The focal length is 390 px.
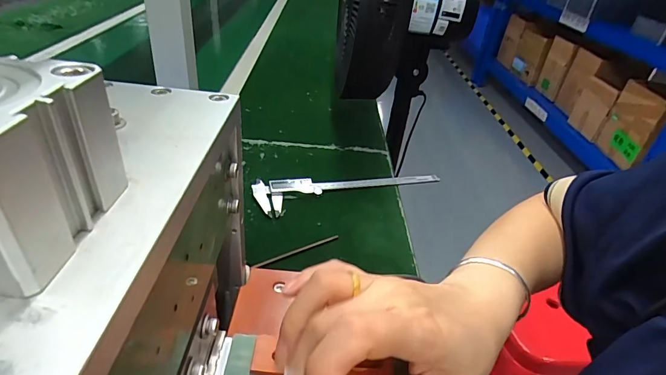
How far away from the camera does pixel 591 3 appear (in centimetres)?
214.0

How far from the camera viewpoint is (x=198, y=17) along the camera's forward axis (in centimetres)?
190.9

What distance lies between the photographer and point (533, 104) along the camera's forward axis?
2404mm

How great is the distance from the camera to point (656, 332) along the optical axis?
20.6 centimetres

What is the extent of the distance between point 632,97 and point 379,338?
2.09 meters

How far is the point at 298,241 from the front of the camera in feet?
1.55

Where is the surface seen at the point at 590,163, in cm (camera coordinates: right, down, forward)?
(134.4, -12.8, 205.0)

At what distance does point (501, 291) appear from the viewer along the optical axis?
0.25m

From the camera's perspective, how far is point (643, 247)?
229 millimetres

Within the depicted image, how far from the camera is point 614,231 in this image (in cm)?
26.1

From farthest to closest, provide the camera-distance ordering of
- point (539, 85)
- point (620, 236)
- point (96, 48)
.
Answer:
point (539, 85)
point (96, 48)
point (620, 236)

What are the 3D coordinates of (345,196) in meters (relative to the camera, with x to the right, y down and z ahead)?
(0.018, 0.013, 0.562)

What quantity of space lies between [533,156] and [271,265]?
2241 mm

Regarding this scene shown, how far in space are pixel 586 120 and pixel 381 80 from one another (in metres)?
1.78

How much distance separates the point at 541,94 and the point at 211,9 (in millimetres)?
2039

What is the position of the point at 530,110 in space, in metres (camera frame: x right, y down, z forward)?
(1.206, -0.467, 2.396)

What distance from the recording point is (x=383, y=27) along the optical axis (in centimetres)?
73.5

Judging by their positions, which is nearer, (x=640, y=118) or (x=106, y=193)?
(x=106, y=193)

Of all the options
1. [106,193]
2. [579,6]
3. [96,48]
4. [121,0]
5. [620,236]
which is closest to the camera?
[106,193]

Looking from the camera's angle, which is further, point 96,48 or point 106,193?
point 96,48

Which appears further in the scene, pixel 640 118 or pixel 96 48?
pixel 640 118

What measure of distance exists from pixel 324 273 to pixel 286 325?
0.03 metres

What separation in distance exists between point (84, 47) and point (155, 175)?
1.894ft
